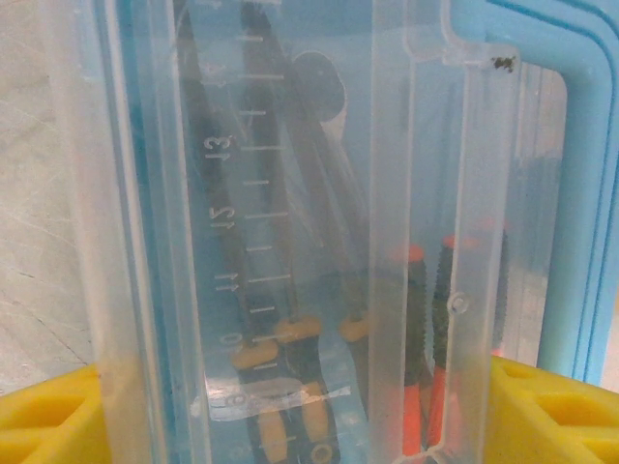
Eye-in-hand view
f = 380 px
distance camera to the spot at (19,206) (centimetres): 14
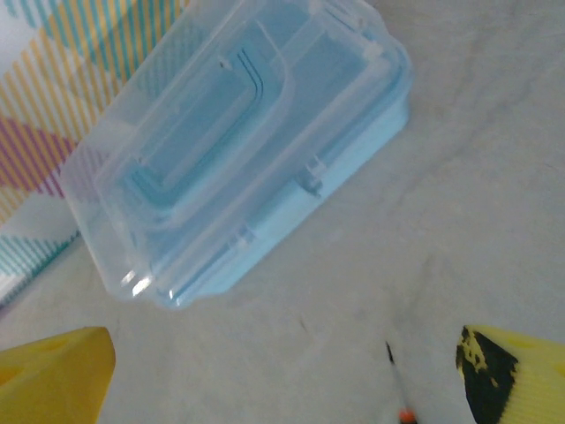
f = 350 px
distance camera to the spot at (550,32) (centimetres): 26
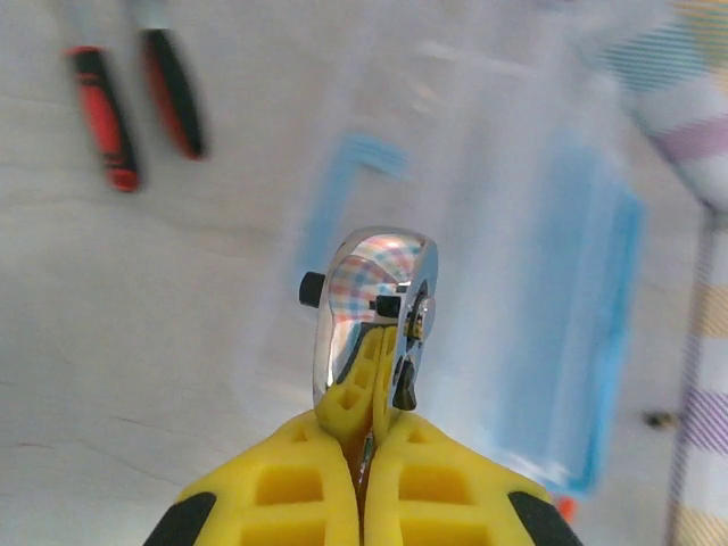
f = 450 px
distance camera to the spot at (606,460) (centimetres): 52
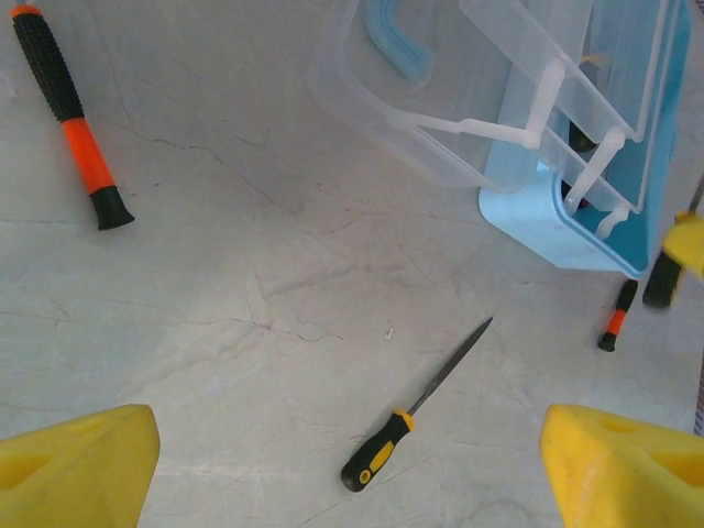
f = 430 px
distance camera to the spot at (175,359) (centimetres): 22
